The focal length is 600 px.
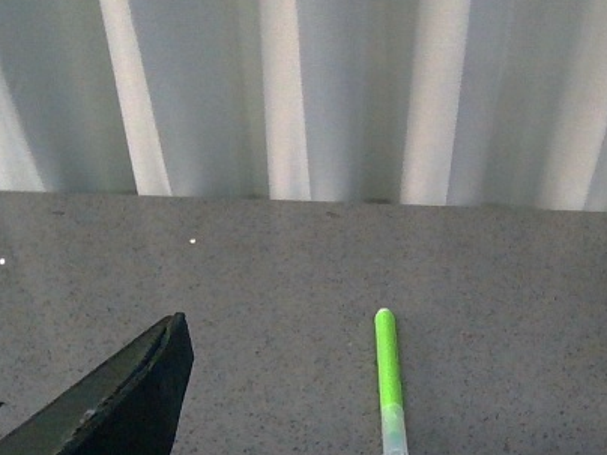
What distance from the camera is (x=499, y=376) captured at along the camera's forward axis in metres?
0.442

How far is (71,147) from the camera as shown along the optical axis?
70.5cm

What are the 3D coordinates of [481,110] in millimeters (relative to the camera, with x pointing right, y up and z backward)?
(183, 121, -598)

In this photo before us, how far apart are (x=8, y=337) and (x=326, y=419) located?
0.266 metres

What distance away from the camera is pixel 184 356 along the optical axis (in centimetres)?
10.3

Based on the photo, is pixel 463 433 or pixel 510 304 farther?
pixel 510 304

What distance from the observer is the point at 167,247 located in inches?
23.77

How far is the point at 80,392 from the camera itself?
81 millimetres

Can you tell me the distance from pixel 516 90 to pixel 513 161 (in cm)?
8.6

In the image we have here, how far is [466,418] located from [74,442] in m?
0.383

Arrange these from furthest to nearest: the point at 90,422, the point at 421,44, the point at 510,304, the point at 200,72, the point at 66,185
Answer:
the point at 66,185
the point at 200,72
the point at 421,44
the point at 510,304
the point at 90,422

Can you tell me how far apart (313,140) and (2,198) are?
0.350 m

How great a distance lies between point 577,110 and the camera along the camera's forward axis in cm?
59.0

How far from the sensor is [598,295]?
0.519 metres

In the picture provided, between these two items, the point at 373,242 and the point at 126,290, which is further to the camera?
the point at 373,242

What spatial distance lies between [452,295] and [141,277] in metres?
0.280

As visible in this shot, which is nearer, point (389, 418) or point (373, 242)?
point (389, 418)

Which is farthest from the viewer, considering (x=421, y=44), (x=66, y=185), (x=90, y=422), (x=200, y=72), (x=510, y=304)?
(x=66, y=185)

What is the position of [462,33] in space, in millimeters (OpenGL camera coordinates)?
(147, 180, -539)

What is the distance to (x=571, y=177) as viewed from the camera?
2.060 ft

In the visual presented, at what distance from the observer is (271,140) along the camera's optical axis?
63.2cm

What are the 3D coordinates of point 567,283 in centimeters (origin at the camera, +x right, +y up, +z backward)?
(24.5, -5.2, -53.4)

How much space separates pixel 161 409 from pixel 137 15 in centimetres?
53.7
